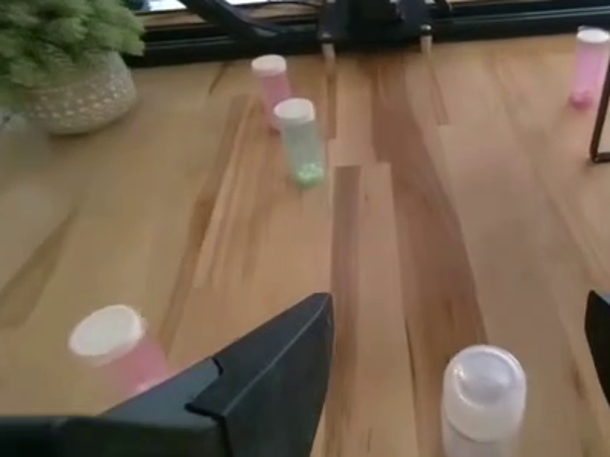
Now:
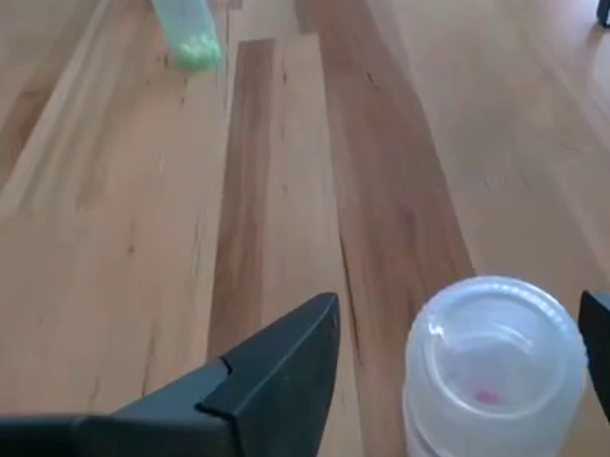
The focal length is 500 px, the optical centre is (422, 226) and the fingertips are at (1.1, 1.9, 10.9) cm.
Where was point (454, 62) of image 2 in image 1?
[484, 188]
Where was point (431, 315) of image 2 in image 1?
[456, 362]
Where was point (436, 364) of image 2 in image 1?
[457, 385]
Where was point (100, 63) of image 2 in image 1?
[244, 180]
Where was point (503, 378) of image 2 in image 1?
[489, 393]
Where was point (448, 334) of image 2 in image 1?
[463, 372]
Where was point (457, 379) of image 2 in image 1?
[467, 392]
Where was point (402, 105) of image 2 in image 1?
[446, 221]
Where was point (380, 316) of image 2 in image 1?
[429, 372]
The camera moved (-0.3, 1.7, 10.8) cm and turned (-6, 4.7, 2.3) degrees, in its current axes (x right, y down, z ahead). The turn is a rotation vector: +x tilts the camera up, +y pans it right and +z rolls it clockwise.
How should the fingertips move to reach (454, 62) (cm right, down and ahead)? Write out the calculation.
Same point in image 1: (484, 188)
Lens distortion: small
Without the rotation = (484, 188) rotated by (6, -4.7, -2.3) degrees = (441, 133)
Disparity in y = 133 − 62 = 71 px
Pixels from centre = 133 − 226 = -93 px
Depth = (focal length × move down − pixels from centre × move ahead) / disparity = (500 × 1.7 − (-93) × 10.8) / 71 = (850 − (-1004.4)) / 71 = 1854.4 / 71 = 26.1 cm
Right of the camera = (x − centre x) × depth / focal length = (454 − 422) × 26.1 / 500 = 1.7 cm
Down from the camera = (y − centre y) × depth / focal length = (62 − 226) × 26.1 / 500 = -8.6 cm
Offset = (right, down, depth) − fingertips = (1.7, -8.6, 26.1) − (1.1, 1.9, 10.9) = (0.6, -10.5, 15.2) cm
Between the fingers? no
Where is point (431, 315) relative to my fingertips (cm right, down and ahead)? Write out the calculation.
Same point in image 1: (456, 362)
Lens distortion: small
Without the rotation = (456, 362) rotated by (6, -4.7, -2.3) degrees = (419, 306)
Disparity in x = 419 − 431 = -12 px
Pixels from centre = 419 − 422 = -3 px
Depth = (focal length × move right − pixels from centre × move ahead) / disparity = (500 × (-0.3) − (-3) × 10.8) / (-12) = (-150 − (-32.4)) / (-12) = -117.6 / (-12) = 9.8 cm
Right of the camera = (x − centre x) × depth / focal length = (431 − 422) × 9.8 / 500 = 0.2 cm
Down from the camera = (y − centre y) × depth / focal length = (315 − 226) × 9.8 / 500 = 1.7 cm
Offset = (right, down, depth) − fingertips = (0.2, 1.7, 9.8) − (1.1, 1.9, 10.9) = (-0.9, -0.2, -1.1) cm
Between the fingers? yes
